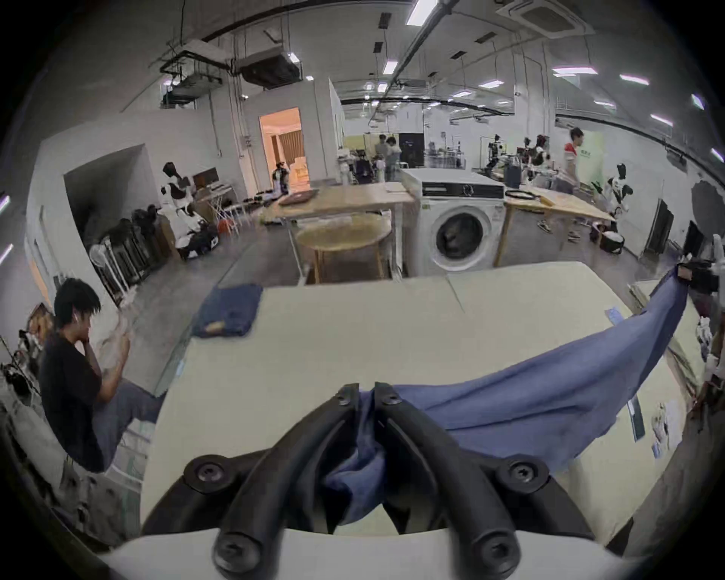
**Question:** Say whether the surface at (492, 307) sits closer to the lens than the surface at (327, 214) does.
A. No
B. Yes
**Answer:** B

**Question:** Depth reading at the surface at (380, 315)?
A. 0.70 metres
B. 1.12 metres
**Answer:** A

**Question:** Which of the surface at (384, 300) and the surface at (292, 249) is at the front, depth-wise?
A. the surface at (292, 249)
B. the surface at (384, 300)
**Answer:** B

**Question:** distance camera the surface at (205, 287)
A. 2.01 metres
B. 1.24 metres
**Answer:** A

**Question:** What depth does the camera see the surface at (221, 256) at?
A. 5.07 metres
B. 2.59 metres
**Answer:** B

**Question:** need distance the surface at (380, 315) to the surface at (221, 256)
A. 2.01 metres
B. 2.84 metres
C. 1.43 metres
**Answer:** B

